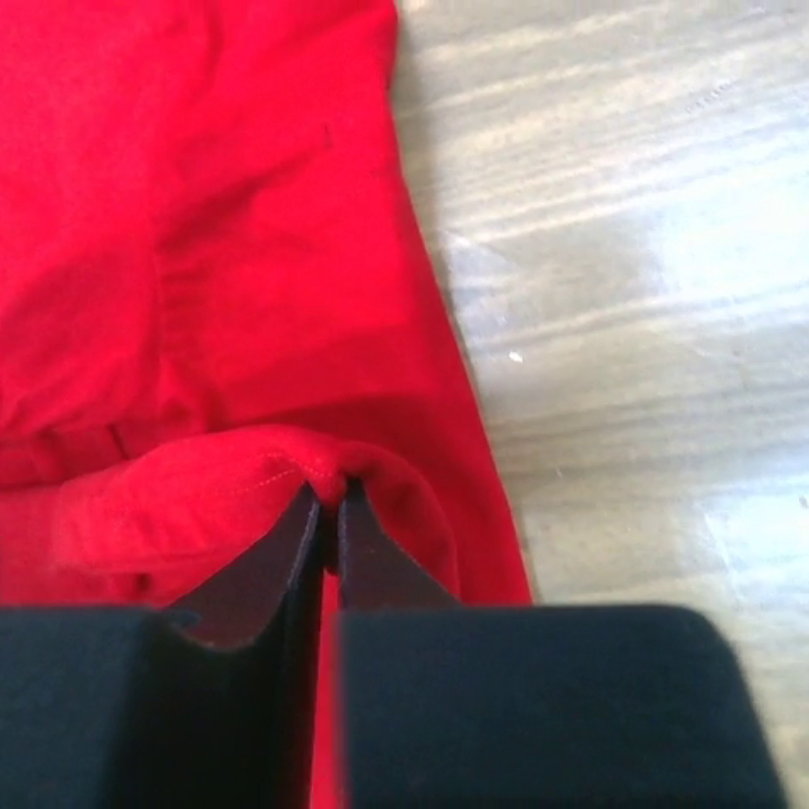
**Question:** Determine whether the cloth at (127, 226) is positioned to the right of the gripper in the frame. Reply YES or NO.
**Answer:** NO

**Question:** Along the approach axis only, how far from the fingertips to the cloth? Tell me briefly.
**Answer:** Looks like 7.9 cm.

